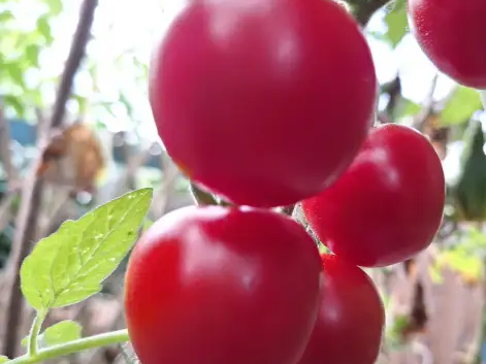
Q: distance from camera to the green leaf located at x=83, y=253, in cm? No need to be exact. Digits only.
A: 19
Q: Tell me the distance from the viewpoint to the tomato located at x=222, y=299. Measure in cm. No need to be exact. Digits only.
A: 15
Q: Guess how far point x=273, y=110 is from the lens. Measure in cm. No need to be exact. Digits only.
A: 14
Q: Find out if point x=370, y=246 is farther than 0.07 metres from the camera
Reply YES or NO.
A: YES
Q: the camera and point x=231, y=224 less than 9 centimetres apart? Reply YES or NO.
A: NO
